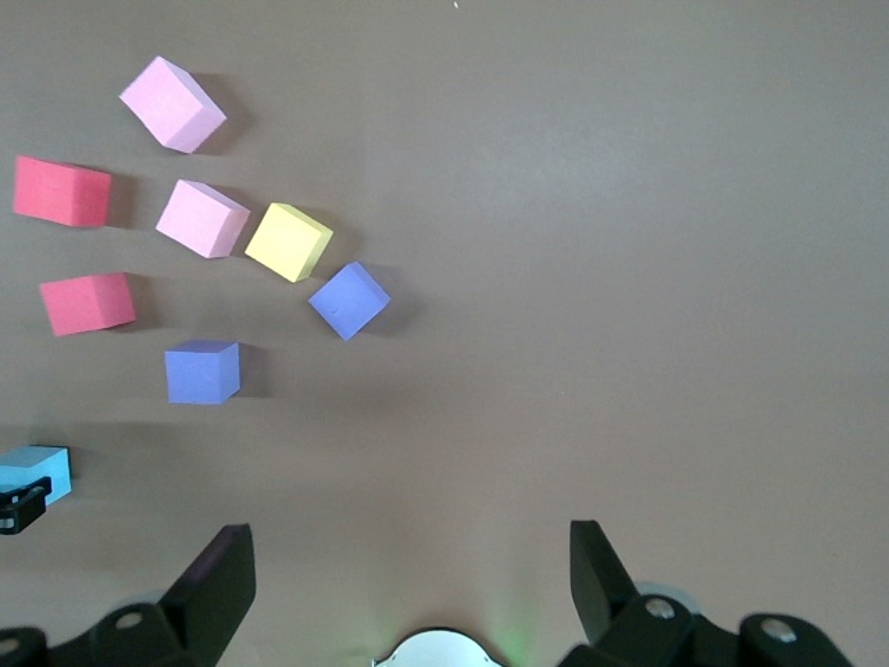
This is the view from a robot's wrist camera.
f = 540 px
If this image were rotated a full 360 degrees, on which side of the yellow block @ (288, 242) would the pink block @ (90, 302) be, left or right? left
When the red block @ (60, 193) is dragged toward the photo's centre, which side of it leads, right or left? right
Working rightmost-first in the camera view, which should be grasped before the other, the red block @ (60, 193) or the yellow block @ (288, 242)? the yellow block
